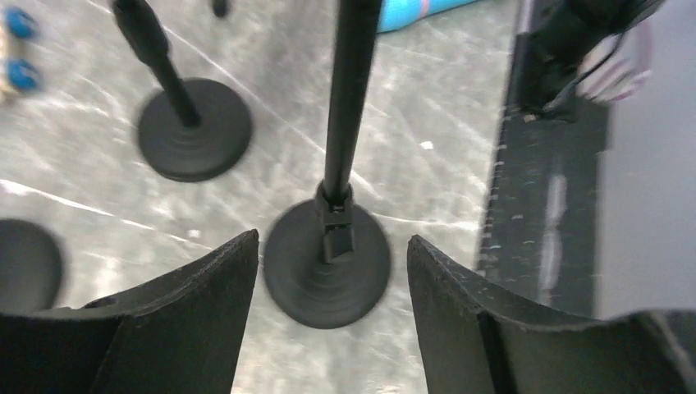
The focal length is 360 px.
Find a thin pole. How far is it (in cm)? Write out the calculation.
Location: (354, 93)
Opposite edges: (331, 97), (364, 103)
Apparent size = sqrt((364 - 331)**2 + (103 - 97)**2) = 34 px
True size ~ 1.1 cm
Distance from the camera = focal length * true size / apparent size = 360 * 1.1 / 34 = 11.6 cm
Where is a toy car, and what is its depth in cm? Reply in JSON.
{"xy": [18, 24], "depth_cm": 35.0}
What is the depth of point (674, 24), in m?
0.475
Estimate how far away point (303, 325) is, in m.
0.300
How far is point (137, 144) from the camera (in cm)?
32.8
